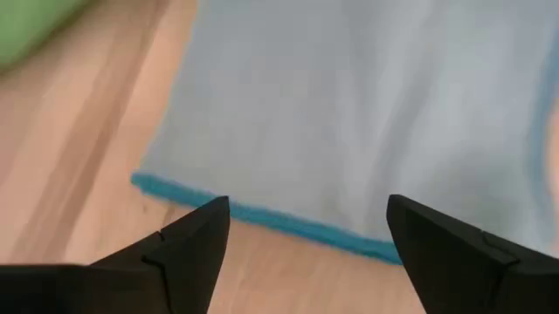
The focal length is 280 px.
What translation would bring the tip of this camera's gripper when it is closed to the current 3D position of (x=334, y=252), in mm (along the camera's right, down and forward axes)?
(18, 31, 41)

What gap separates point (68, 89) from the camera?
160mm

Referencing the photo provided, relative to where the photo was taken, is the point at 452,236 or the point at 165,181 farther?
the point at 165,181

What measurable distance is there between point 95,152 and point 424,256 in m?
0.165

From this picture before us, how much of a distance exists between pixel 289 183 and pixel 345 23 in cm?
10.0

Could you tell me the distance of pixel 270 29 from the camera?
16.6 cm

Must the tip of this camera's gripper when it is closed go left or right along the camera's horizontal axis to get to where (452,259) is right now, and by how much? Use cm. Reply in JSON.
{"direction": "right", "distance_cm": 3.3}

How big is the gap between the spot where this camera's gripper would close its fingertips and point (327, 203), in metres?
0.047

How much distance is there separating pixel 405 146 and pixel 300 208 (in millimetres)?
68

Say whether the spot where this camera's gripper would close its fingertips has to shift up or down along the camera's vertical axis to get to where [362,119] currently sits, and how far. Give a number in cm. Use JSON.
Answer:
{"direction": "up", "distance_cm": 4.1}

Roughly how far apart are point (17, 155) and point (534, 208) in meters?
0.286

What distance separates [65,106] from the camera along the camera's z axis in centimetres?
15.9

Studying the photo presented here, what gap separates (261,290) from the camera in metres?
0.147

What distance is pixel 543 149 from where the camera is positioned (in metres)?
0.158

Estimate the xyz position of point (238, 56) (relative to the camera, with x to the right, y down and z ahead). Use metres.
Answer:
(-0.024, -0.059, 0.163)

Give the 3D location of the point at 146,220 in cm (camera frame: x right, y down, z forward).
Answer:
(-7.2, 3.3, 15.1)

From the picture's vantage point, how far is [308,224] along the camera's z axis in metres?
0.152

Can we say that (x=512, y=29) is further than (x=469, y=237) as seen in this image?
Yes

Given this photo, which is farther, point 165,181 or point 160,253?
point 165,181

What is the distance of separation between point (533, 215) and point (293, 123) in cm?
14.0

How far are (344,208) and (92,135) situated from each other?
14.5cm

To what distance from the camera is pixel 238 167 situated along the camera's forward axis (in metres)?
0.155

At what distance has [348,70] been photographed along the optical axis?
0.163 metres

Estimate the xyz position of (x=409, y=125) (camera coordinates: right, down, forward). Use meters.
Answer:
(0.072, -0.019, 0.159)

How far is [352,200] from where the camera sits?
0.153 m
